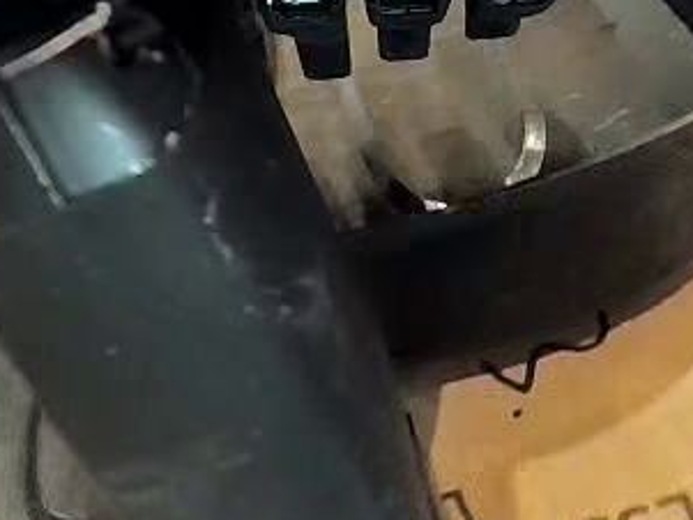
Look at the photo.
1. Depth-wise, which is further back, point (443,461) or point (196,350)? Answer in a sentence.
Point (443,461) is further.
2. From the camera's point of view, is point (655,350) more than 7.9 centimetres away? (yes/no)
yes
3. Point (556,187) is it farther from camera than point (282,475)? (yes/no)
yes
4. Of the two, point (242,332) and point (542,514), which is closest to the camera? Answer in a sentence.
Point (242,332) is nearer the lens.
